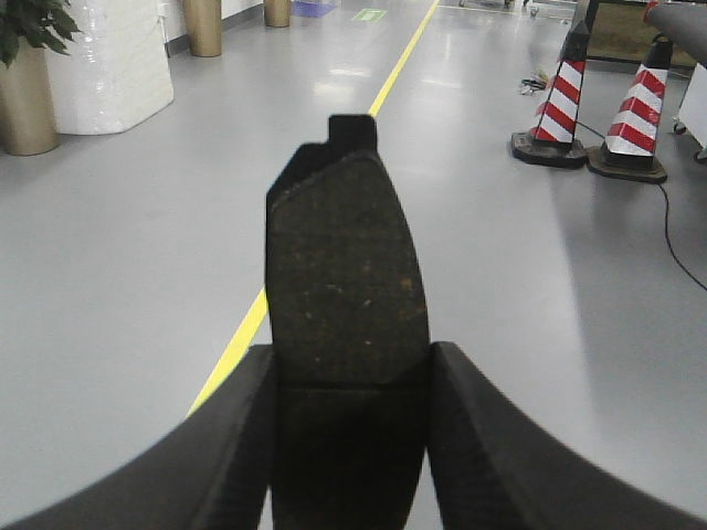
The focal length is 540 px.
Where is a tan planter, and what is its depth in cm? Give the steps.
Location: (197, 16)
Edge pixels: (187, 28), (221, 28)
Size in the image = 221 - 187 = 34 px
Physical size ≈ 25.1 cm
Distance = focal length × physical size / size in the image = 540 × 25.1 / 34 = 398.6 cm
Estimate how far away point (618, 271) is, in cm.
201.7
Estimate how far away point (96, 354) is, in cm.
152.1
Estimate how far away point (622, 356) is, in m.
1.63
